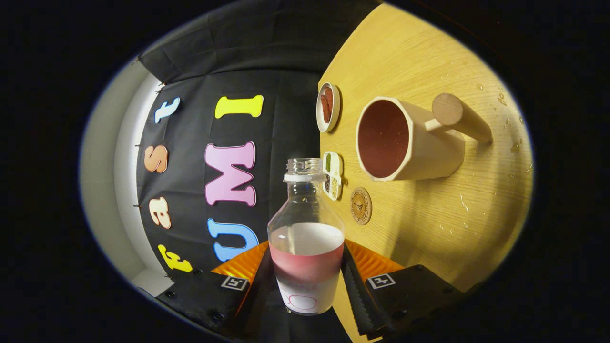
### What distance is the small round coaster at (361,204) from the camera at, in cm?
About 33.7 cm.

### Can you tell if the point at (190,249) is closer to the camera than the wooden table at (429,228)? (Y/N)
N.

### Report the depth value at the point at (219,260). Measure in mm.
About 662 mm.

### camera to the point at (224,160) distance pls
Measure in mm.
About 678 mm.

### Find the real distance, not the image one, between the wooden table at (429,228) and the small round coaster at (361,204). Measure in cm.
About 18.1 cm.

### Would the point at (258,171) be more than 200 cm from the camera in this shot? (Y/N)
N.

